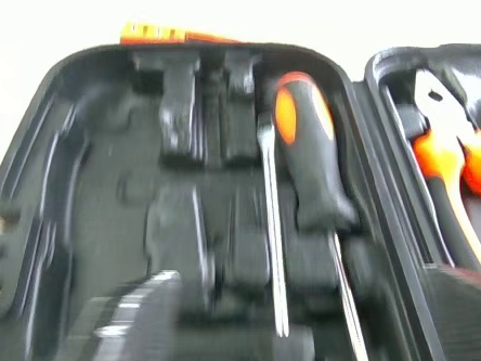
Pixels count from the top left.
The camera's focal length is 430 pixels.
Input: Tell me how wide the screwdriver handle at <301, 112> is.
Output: ~2.1 cm
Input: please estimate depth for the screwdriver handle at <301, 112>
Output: ~18.5 cm
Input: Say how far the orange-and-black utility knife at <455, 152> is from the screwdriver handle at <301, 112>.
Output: ~6.6 cm
